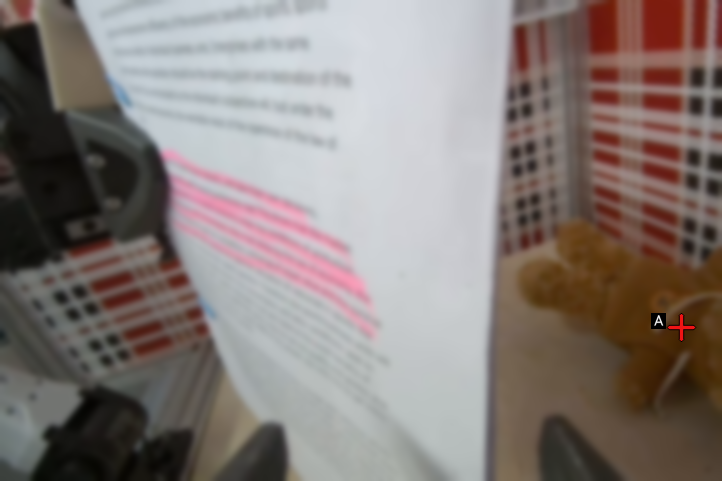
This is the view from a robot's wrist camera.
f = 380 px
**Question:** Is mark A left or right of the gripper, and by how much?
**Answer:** Estimate: 11.5 in right.

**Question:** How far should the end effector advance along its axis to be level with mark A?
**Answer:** Something like 10.4 in.

